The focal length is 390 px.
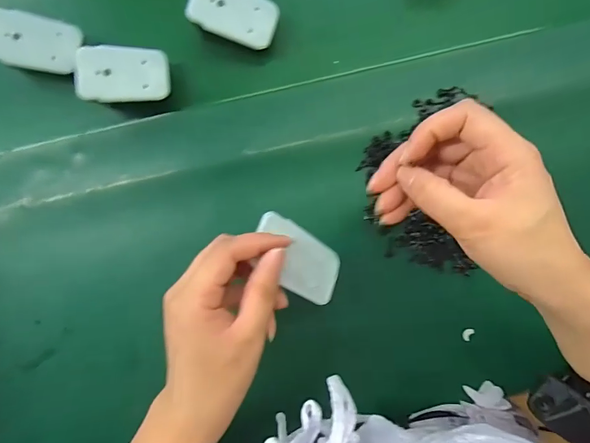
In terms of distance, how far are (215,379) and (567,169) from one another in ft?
1.51

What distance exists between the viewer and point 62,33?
31.3 centimetres

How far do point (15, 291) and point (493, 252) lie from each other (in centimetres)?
36.6

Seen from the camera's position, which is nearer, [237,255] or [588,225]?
[237,255]

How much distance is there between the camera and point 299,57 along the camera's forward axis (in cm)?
35.8

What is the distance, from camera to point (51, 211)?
0.33 metres

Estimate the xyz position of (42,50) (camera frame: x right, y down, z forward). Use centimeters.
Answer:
(-20.7, -14.0, 31.8)

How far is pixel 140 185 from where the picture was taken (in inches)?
13.27

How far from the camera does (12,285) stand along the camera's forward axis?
0.33 metres

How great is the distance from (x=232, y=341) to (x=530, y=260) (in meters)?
0.17

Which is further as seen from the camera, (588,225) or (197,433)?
(588,225)

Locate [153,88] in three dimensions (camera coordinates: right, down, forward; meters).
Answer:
(-0.117, -0.109, 0.319)

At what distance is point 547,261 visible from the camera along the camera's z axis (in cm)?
20.0

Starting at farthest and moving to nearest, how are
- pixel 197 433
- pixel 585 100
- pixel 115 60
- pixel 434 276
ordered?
pixel 585 100
pixel 434 276
pixel 115 60
pixel 197 433

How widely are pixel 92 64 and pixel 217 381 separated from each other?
0.25m

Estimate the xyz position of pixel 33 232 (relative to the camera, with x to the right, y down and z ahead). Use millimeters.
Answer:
(-223, 9, 330)

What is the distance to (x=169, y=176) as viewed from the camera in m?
0.34

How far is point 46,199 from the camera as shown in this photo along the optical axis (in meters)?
0.33

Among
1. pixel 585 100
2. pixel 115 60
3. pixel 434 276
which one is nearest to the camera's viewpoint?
pixel 115 60

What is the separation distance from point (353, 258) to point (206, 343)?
0.546 ft

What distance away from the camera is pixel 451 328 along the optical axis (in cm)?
33.2

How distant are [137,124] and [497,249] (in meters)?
0.29
